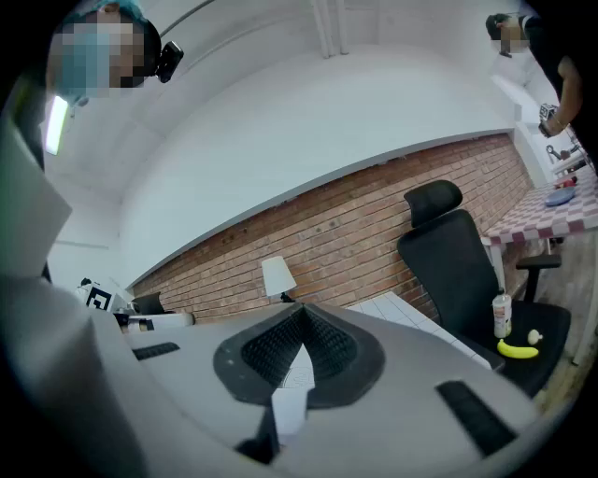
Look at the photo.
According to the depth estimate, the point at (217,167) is 83.0 centimeters from the camera.
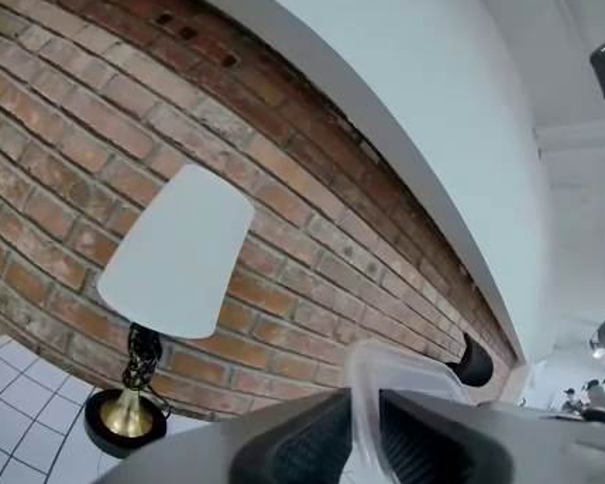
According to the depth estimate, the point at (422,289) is 60.3 centimeters from the camera.
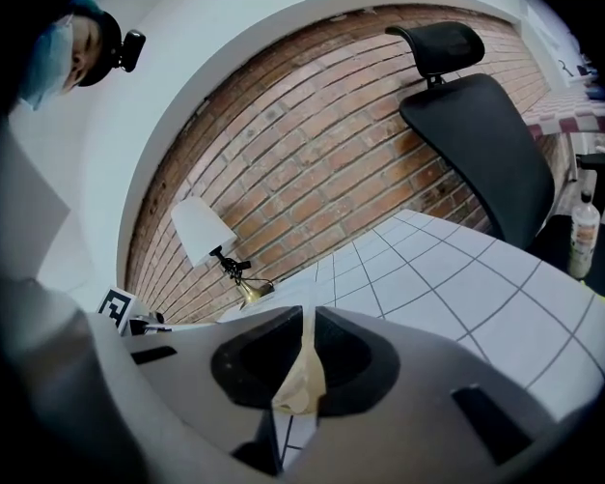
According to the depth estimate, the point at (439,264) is 15.0 centimeters from the camera.
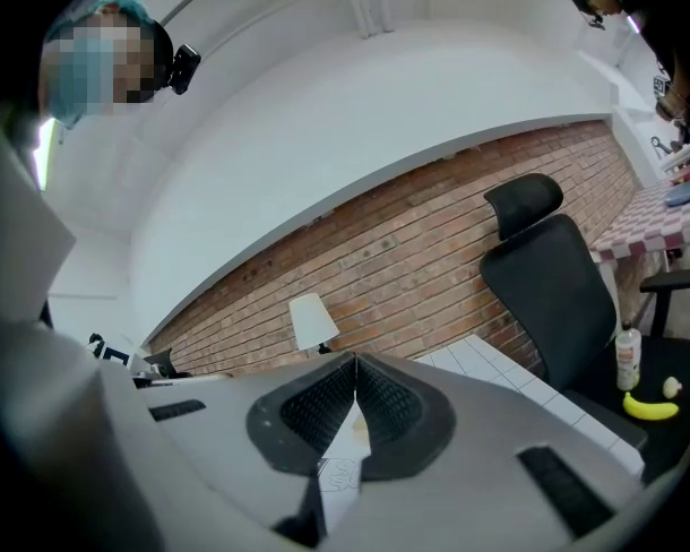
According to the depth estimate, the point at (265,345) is 81.4 centimeters from the camera.
